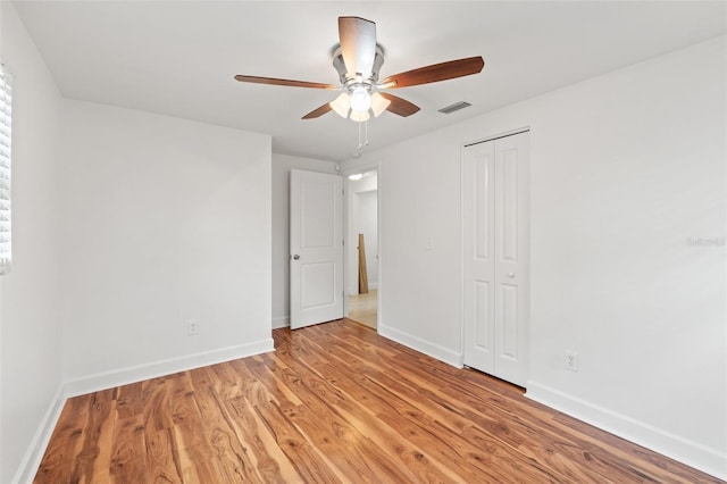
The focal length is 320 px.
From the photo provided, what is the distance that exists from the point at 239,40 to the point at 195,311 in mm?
2377

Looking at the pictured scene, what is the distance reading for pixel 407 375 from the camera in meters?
2.86

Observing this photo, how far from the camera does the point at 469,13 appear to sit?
1.51 meters

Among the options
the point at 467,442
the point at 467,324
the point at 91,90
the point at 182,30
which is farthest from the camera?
the point at 467,324

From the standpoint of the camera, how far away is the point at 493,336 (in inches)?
111

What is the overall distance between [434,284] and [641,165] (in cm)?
190

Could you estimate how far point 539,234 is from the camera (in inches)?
96.7

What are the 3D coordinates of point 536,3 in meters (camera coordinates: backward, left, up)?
(-1.45, -0.78, 1.07)

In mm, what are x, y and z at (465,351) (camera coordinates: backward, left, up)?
(-3041, -956, -1030)

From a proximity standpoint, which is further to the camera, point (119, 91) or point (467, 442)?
point (119, 91)

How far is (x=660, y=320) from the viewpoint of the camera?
6.22 feet

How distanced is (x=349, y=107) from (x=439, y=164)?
1.51 metres

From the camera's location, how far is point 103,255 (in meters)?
2.63

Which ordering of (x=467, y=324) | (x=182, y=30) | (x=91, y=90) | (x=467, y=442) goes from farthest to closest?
1. (x=467, y=324)
2. (x=91, y=90)
3. (x=467, y=442)
4. (x=182, y=30)

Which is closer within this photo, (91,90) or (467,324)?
(91,90)

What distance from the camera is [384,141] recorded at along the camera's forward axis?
3.65 m

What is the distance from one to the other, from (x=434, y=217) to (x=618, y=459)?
2.21 m

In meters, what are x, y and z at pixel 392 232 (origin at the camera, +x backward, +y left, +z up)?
(-3.85, -0.34, 0.11)

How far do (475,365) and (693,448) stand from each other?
143 cm

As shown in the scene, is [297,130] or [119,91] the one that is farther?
[297,130]

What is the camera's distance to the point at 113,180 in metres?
2.66

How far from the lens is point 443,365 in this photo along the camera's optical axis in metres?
3.10

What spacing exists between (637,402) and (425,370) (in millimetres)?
1498
